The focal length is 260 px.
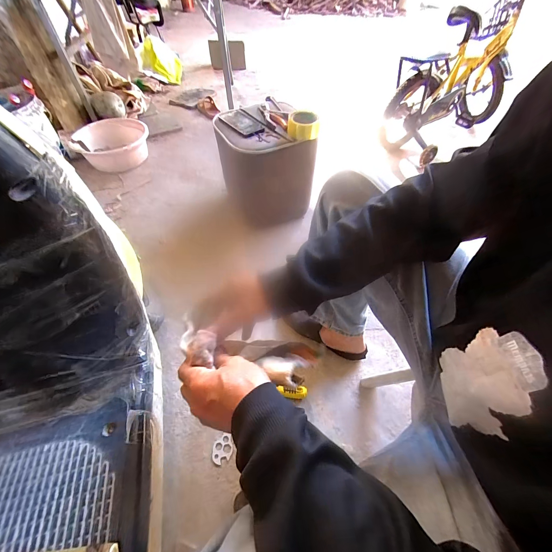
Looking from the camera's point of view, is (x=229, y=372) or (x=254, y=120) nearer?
(x=229, y=372)

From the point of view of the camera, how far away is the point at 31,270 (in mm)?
274

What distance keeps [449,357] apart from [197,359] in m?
0.251

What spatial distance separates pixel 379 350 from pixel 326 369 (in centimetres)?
16.0

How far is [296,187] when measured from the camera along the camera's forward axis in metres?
0.962

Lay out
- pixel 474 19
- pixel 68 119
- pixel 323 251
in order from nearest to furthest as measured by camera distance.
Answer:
1. pixel 323 251
2. pixel 474 19
3. pixel 68 119

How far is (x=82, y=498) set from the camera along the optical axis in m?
0.299

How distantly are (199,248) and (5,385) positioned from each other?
726mm

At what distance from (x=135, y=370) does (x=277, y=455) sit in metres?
0.269

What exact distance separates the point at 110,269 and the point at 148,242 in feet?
2.223

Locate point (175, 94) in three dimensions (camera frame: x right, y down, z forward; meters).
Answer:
(-0.614, -1.111, 1.622)

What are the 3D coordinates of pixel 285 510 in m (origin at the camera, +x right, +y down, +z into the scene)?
(0.007, 0.172, 0.195)

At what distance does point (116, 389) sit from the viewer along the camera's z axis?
36.8 cm

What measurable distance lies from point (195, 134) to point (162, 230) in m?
0.669

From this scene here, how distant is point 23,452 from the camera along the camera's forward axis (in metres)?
0.327

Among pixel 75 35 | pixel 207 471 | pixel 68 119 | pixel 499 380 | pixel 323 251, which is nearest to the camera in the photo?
pixel 499 380

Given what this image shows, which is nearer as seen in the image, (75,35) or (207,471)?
(207,471)

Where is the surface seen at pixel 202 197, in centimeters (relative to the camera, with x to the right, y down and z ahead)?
(-31.2, -33.1, 112.2)

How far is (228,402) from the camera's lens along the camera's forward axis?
0.255 m

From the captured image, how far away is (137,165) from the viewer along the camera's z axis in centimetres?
116.4

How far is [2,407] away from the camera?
337mm

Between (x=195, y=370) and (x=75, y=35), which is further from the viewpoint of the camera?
(x=75, y=35)

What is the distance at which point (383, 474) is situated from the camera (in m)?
0.289
